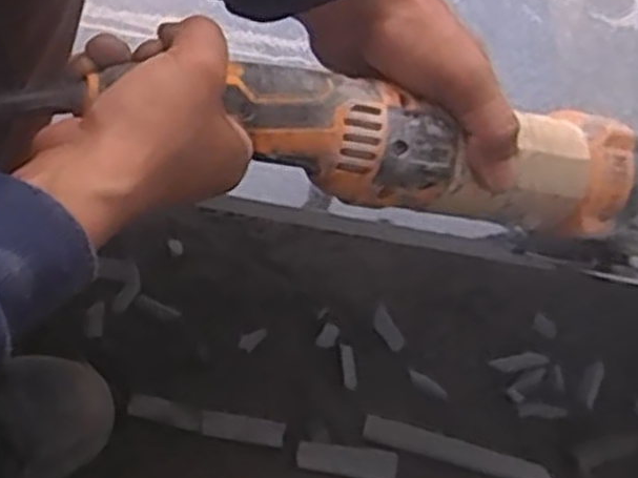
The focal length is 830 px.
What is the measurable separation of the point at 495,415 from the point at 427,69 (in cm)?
37.2

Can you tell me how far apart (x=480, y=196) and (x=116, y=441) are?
0.35 metres

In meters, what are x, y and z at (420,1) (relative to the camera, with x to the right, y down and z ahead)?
(0.049, -0.120, 0.445)

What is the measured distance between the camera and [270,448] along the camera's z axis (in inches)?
25.87

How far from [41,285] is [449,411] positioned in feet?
1.57

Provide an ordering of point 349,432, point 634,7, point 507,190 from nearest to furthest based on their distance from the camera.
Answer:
point 507,190
point 349,432
point 634,7

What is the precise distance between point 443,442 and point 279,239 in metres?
0.24

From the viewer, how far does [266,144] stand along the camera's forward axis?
43.4cm

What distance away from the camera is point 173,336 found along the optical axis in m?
0.70

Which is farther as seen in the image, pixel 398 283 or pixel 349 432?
pixel 398 283

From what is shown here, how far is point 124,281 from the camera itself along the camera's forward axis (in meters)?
0.72

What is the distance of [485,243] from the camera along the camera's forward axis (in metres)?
0.58

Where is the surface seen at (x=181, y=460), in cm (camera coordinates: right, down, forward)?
(-10.7, 17.4, 63.9)

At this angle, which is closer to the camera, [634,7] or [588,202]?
[588,202]

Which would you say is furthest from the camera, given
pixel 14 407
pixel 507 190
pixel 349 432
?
pixel 349 432

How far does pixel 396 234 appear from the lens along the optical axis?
1.891ft

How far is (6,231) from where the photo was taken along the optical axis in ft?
1.00

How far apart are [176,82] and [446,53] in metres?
0.15

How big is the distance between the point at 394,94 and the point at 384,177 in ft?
0.15

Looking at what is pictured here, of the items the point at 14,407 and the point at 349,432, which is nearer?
the point at 14,407

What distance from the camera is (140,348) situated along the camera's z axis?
69.0 cm

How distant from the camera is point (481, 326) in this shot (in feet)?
2.55

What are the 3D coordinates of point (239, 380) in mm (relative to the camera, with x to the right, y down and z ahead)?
(-66, 117, 686)
